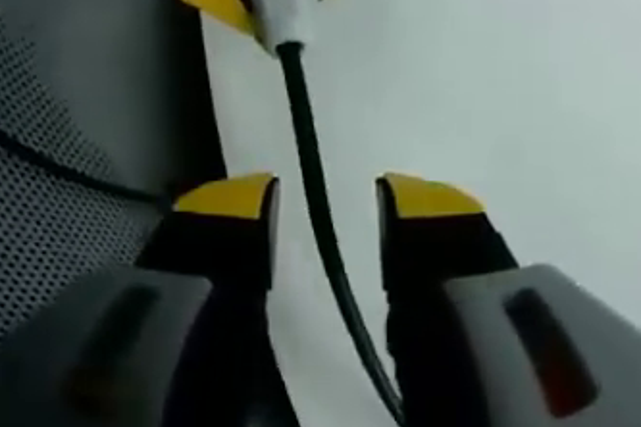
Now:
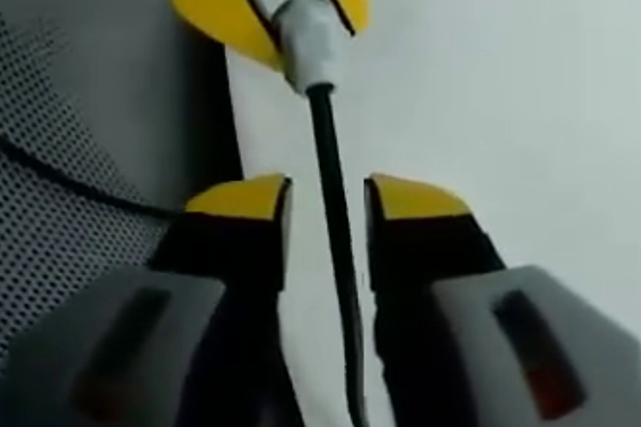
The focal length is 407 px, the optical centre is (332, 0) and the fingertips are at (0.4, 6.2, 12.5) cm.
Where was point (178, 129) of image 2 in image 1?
[158, 114]
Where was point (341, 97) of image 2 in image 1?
[312, 60]
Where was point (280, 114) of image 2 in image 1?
[258, 97]
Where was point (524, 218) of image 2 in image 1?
[514, 202]
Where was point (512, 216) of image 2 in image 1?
[501, 201]
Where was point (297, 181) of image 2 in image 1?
[283, 177]
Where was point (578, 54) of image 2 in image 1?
[557, 36]
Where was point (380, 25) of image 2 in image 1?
[355, 7]
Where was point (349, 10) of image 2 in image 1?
out of view
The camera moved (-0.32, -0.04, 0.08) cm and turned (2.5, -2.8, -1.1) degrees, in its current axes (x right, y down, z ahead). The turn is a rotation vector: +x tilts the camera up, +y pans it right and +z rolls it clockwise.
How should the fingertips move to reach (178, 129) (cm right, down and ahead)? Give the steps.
Match in image 1: (158, 114)
Lens distortion: too large to triangulate
Depth: about 22.0 cm
Right of the camera: about -9.1 cm
Down from the camera: about 7.6 cm
Offset = (right, down, depth) - fingertips = (-9.1, 7.6, 22.0) - (0.4, 6.2, 12.5) = (-9.5, 1.4, 9.5) cm
Between the fingers? no
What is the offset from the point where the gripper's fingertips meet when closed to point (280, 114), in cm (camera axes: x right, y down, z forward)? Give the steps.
Match in image 1: (258, 97)
Lens distortion: small
With the camera's turn undone = (258, 97) rotated by (-2.5, 2.8, 1.1) degrees = (276, 114)
Shift in x = 276 - 280 = -4 px, too small to triangulate
Depth: about 23.4 cm
Right of the camera: about -3.1 cm
Down from the camera: about 6.8 cm
Offset = (right, down, depth) - fingertips = (-3.1, 6.8, 23.4) - (0.4, 6.2, 12.5) = (-3.5, 0.6, 10.9) cm
Between the fingers? no
